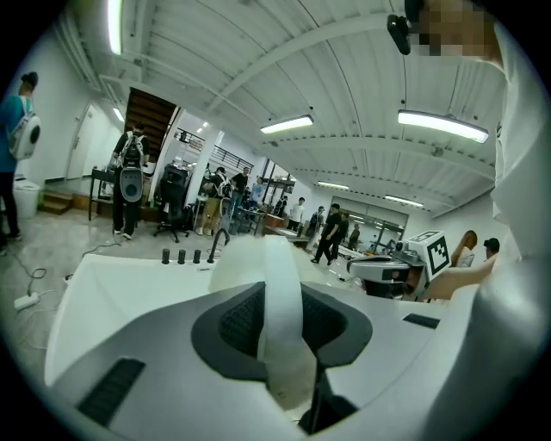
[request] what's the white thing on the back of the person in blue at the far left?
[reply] a backpack
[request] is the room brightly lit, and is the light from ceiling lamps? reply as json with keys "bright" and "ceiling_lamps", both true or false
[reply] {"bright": true, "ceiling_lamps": true}
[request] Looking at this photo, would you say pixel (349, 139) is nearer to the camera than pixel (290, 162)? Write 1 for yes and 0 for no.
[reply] 1
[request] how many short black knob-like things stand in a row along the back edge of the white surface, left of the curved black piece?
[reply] three
